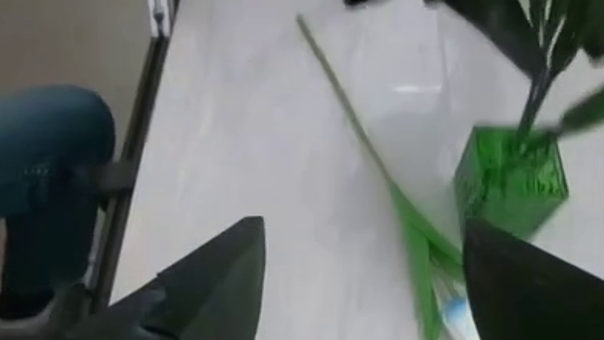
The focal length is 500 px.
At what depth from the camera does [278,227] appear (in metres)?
0.363

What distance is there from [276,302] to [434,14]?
0.292 metres

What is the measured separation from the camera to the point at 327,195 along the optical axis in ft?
1.219

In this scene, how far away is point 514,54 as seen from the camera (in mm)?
226

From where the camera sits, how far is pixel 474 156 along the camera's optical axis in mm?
307

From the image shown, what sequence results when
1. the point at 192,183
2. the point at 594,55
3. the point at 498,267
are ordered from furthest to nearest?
the point at 192,183, the point at 594,55, the point at 498,267

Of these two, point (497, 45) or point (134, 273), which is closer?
point (497, 45)

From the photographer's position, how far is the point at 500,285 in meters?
0.087

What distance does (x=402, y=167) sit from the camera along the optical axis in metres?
0.377

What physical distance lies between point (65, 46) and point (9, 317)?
0.924 meters

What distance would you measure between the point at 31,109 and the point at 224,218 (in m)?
0.418

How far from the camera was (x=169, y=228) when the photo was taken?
1.218 ft

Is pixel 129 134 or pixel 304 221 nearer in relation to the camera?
pixel 304 221

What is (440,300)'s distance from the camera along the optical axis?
322 millimetres

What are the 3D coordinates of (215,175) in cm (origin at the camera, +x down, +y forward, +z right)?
(0.4, 39.0, -6.7)

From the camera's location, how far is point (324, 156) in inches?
15.26

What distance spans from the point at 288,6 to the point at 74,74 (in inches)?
49.44

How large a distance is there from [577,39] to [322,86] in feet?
0.764

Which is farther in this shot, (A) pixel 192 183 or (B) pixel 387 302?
(A) pixel 192 183

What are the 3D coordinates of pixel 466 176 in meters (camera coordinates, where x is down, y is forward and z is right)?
(0.004, 0.325, 0.110)

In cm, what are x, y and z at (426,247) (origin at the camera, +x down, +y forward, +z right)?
(5.2, 33.3, 8.4)

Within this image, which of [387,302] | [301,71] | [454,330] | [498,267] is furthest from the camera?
[301,71]

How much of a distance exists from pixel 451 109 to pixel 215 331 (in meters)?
0.359
